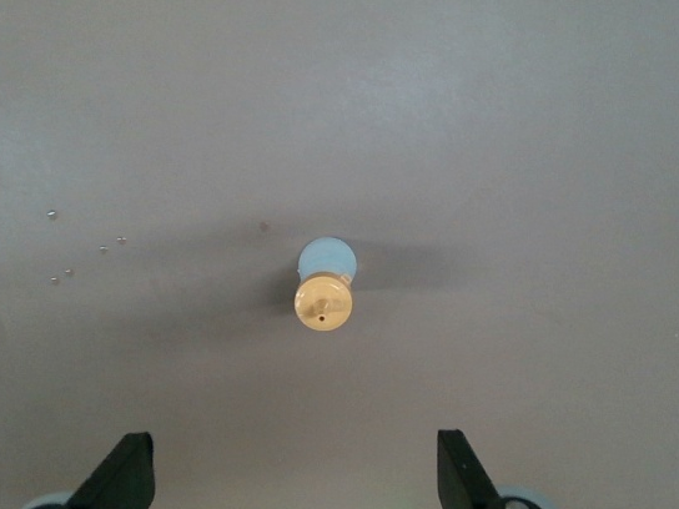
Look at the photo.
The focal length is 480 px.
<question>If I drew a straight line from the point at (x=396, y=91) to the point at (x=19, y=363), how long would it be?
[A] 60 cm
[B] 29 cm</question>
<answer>[A]</answer>
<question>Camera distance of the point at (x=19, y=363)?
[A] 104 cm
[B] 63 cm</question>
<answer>[B]</answer>
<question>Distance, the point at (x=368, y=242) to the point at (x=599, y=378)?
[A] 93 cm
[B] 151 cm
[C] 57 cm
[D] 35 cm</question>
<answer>[D]</answer>
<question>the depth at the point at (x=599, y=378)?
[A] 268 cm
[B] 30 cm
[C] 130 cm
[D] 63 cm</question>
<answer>[D]</answer>
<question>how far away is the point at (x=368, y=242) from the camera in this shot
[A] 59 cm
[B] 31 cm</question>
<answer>[A]</answer>
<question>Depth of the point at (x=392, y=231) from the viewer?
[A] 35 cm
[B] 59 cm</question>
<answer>[B]</answer>
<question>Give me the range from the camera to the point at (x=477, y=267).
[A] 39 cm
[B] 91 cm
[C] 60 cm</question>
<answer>[C]</answer>
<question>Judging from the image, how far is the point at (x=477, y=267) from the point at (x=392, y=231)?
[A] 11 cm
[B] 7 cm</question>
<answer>[A]</answer>
